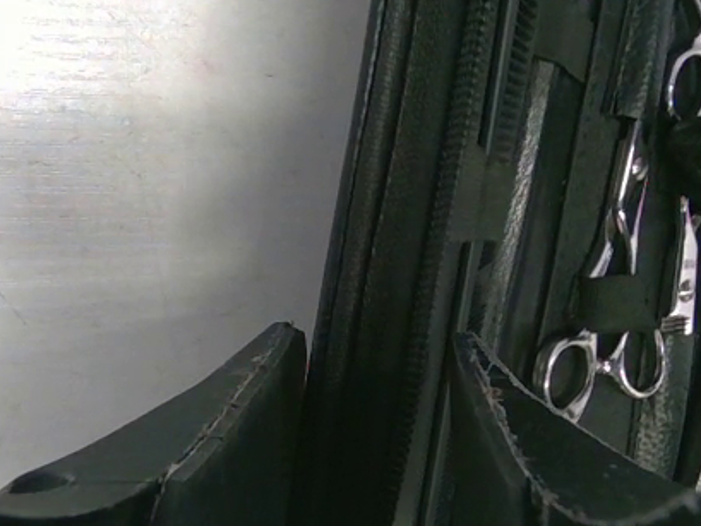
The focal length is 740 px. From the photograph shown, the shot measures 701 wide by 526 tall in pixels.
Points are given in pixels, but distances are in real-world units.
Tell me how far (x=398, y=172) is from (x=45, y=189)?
7.1 centimetres

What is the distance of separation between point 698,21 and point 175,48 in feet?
0.56

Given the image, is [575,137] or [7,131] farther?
[575,137]

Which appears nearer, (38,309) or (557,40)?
(38,309)

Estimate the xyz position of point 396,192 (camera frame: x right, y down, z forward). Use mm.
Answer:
(10, -14, 151)

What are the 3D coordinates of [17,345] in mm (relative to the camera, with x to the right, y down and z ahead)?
(-67, 17, 155)

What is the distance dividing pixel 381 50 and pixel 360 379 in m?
0.07

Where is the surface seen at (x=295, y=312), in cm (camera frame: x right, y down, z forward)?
(-1.3, 1.2, 18.7)

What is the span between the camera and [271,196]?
0.18m

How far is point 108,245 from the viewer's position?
161mm

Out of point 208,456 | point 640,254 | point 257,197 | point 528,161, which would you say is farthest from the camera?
point 640,254

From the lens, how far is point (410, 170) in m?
0.15

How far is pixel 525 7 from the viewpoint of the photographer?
7.43 inches

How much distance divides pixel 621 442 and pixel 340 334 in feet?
0.49

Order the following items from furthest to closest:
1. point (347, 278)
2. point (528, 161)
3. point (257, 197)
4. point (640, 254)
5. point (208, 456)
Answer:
point (640, 254), point (528, 161), point (257, 197), point (347, 278), point (208, 456)

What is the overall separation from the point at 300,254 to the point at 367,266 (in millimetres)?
40

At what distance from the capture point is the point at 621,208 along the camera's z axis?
8.79 inches

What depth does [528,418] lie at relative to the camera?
0.306ft

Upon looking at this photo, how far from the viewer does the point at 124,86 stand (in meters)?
0.16

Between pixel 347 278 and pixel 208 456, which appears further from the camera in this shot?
pixel 347 278

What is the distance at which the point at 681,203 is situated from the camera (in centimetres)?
24.2

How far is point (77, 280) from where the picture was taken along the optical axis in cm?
15.9

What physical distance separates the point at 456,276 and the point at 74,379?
8.7cm
